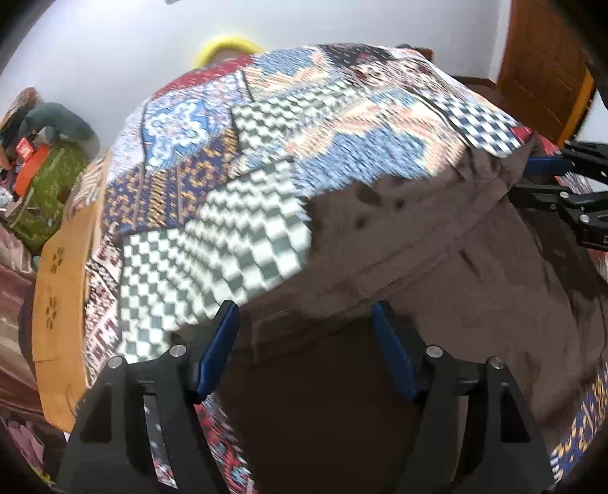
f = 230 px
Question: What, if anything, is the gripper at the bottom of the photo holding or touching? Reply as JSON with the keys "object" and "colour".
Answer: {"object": "cloth", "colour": "dark brown"}

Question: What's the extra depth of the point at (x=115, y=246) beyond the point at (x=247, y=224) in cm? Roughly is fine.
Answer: 6 centimeters

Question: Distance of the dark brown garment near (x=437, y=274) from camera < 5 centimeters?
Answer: Nope

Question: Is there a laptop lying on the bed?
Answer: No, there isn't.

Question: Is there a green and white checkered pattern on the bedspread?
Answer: Yes, there is.

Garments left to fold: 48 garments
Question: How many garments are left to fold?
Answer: There are 48 garments left to fold.

